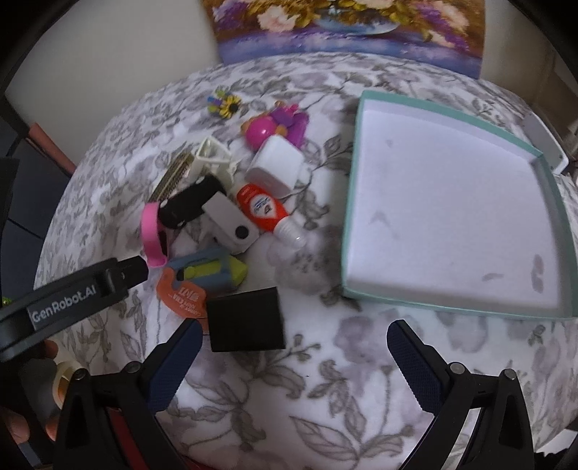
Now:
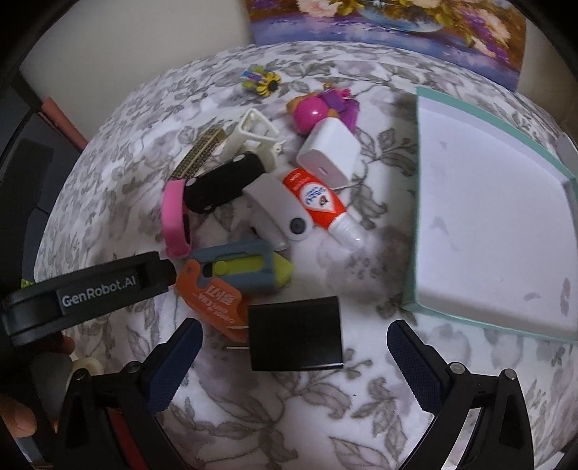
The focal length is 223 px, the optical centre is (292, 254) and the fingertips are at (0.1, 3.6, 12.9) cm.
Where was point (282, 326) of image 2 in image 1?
[232, 313]
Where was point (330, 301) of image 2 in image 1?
[270, 291]
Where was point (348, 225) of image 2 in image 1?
[288, 228]
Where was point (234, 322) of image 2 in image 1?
[200, 315]
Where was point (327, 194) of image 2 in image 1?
[271, 203]
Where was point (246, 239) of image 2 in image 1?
[209, 247]
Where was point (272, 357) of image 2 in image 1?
[226, 340]
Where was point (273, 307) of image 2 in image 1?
[225, 298]
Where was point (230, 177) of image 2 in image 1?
[193, 197]
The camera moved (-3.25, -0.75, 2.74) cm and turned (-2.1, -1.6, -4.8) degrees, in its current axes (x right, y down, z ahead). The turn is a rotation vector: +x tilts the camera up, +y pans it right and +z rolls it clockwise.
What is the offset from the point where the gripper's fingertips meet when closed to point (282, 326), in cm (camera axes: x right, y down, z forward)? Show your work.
Same point in image 1: (232, 313)
Lens distortion: small
With the camera's turn undone = (232, 313) rotated by (2.1, 1.6, 4.8) degrees = (235, 299)
Disparity in x = 235 - 282 = -47 px
Pixels from centre = 235 - 292 = -57 px
Depth = (focal length * move right - pixels from centre * move ahead) / disparity = (223 * (-3.25) - (-57) * 2.74) / (-47) = (-724.75 - (-156.18)) / (-47) = -568.57 / (-47) = 12.1 cm
Right of the camera ~ -0.6 cm
Down from the camera ~ 4.1 cm
Offset = (right, down, depth) - fingertips = (-0.6, 4.1, 12.1) - (0.1, 3.6, 12.9) = (-0.7, 0.5, -0.8) cm
Would closing now pinch that exact spot? yes
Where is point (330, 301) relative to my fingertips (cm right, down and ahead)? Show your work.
Same point in image 1: (270, 291)
Lens distortion: small
With the camera's turn undone = (270, 291) rotated by (2.1, 1.6, 4.8) degrees = (274, 281)
Disparity in x = 274 - 330 = -56 px
Pixels from centre = 274 - 292 = -18 px
Depth = (focal length * move right - pixels from centre * move ahead) / disparity = (223 * (-3.25) - (-18) * 2.74) / (-56) = (-724.75 - (-49.32)) / (-56) = -675.43 / (-56) = 12.1 cm
Right of the camera = (x - centre x) * depth / focal length = (330 - 292) * 12.1 / 223 = 2.1 cm
Down from the camera = (y - centre y) * depth / focal length = (301 - 254) * 12.1 / 223 = 2.6 cm
Offset = (right, down, depth) - fingertips = (2.1, 2.6, 12.1) - (0.1, 3.6, 12.9) = (2.0, -1.0, -0.8) cm
Would closing now pinch that exact spot? maybe
